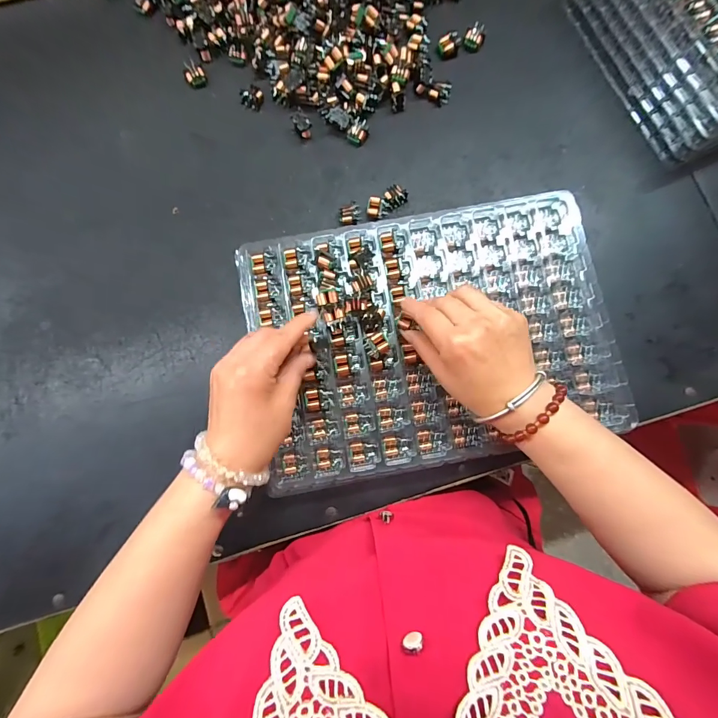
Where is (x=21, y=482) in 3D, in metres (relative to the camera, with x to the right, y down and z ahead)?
(-0.329, 0.121, 0.352)

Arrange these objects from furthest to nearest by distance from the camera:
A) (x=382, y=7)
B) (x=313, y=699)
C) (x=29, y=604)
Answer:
(x=382, y=7), (x=29, y=604), (x=313, y=699)

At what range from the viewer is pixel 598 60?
1.372 ft

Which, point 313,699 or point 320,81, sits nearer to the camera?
point 313,699

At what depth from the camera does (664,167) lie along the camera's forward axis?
1.303 ft

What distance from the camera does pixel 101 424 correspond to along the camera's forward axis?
0.358 m

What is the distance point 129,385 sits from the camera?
365 millimetres

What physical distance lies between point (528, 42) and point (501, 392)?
434 mm

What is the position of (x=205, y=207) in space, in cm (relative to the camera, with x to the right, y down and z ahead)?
(-16.7, -16.5, 39.3)

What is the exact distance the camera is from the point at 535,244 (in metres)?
0.365

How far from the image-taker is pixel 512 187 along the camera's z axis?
0.393 m

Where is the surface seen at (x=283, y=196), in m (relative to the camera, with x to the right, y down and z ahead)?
(-0.083, -0.178, 0.395)

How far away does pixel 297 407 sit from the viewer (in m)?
0.341

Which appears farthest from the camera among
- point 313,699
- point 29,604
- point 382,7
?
point 382,7

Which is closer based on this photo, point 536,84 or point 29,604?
point 29,604

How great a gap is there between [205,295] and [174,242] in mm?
71

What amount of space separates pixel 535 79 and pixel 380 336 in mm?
363

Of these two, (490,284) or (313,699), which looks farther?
(490,284)

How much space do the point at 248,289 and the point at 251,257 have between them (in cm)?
3.2

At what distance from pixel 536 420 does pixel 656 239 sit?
10.99 inches

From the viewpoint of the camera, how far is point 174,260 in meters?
0.385

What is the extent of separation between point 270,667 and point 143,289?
353mm

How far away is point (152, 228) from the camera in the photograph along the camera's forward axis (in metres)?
0.388
